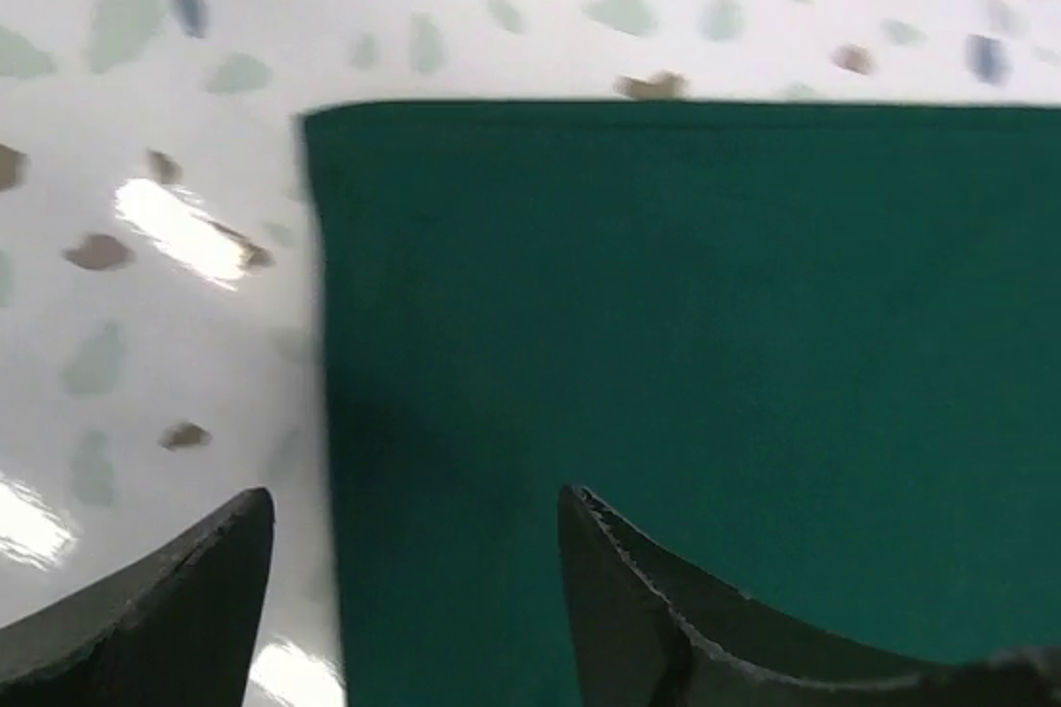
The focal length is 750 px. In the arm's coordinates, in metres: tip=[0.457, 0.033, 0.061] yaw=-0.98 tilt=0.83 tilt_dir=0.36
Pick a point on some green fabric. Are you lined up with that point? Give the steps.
Green fabric: at (767, 325)
Going straight down, the gripper lands at: (379, 462)
Offset right in the picture ≈ 0.116 m
Offset up in the picture ≈ 0.037 m
Picture right, in the arm's axes = (cos(yaw), sin(yaw)) = (cos(-0.98), sin(-0.98)) = (0.557, -0.830)
Picture up, in the arm's axes = (-sin(yaw), cos(yaw)) = (0.830, 0.557)
Move = offset right × picture right + offset up × picture up = 0.116 × (0.557, -0.830) + 0.037 × (0.830, 0.557) = (0.095, -0.076) m
New position = tip + move = (0.457, 0.033) + (0.095, -0.076) = (0.552, -0.043) m
Distance to move = √(0.095² + (-0.076)²) = 0.122 m
Lined up (within 0.02 m)? 0.122 ≥ 0.02, so no
